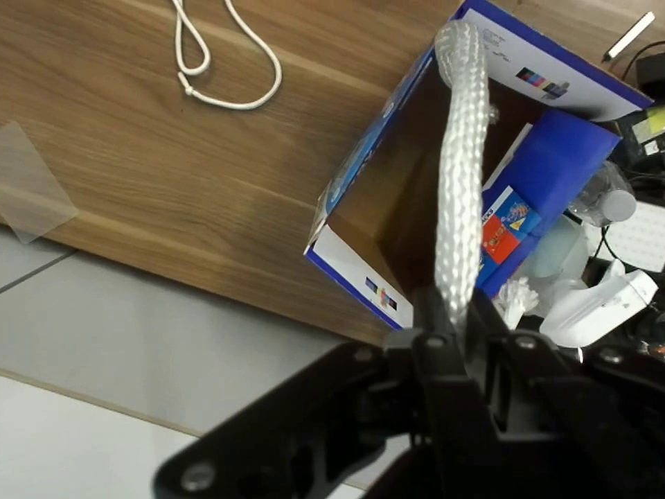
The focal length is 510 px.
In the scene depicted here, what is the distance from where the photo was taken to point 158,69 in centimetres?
62.4

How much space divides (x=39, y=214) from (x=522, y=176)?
606 millimetres

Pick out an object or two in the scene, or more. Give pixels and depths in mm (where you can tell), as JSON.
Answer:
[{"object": "open box", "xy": [555, 153], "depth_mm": 403}, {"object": "braided rope", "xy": [460, 174]}]

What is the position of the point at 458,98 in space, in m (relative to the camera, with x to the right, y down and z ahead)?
(0.043, -0.051, 0.171)

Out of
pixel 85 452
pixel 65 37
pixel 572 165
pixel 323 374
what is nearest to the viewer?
pixel 323 374

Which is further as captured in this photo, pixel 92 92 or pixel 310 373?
pixel 92 92

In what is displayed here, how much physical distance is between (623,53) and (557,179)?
0.29 metres

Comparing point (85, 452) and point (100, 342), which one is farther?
point (100, 342)

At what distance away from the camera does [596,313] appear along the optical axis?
40.0 cm

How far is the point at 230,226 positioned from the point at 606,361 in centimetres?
60.2

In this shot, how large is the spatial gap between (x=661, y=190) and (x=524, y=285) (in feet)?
0.92

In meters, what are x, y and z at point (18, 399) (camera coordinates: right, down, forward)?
(-0.274, 0.132, 0.460)

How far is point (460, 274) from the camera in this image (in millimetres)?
158

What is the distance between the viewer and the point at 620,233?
2.051 feet

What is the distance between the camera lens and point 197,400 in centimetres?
53.4

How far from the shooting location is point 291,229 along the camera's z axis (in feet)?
2.22

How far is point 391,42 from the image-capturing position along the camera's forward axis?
23.18 inches

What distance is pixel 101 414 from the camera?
0.47 meters
